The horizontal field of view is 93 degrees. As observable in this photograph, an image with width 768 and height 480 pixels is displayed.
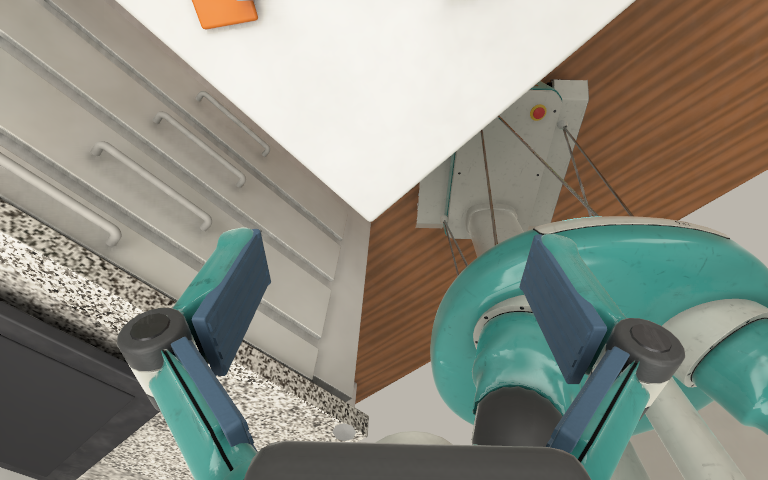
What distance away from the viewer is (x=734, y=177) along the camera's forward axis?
141.4 cm

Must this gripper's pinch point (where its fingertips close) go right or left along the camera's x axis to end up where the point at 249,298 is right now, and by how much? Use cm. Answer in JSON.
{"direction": "left", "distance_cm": 4.9}

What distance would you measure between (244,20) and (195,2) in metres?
0.06

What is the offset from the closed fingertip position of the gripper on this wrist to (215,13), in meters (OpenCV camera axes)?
(-0.199, -0.268, 0.285)

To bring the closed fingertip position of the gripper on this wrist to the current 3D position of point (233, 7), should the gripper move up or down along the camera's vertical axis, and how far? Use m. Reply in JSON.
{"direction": "up", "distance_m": 0.273}

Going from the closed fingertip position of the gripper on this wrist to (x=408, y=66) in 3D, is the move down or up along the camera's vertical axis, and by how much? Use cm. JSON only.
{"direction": "up", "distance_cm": 22.3}

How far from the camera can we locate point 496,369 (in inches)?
18.24

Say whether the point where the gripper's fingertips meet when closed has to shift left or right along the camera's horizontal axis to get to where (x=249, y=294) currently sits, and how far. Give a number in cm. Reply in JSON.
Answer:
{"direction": "left", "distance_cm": 4.9}

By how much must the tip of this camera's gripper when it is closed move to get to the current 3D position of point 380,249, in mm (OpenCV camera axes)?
(-20, 36, 1509)

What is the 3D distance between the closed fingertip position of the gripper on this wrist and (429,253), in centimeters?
152.9

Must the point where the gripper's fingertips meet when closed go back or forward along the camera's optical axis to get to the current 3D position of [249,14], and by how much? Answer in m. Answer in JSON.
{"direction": "forward", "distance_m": 0.285}

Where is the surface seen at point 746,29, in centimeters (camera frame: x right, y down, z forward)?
(113.6, -65.9, 114.2)

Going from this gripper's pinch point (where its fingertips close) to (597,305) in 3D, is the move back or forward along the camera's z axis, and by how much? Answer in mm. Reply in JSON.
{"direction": "back", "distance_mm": 38}

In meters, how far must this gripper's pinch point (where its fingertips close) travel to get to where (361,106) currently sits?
0.39

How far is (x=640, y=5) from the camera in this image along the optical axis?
3.656 ft

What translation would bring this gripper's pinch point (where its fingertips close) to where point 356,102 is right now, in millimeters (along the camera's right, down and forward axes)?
(-41, -188, 344)

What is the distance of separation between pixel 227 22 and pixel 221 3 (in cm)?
1.9

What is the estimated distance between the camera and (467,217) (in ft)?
4.13

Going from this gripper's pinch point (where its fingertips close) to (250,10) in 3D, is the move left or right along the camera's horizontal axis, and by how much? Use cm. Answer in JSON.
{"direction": "left", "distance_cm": 15.8}

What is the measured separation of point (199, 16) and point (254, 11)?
6.5cm
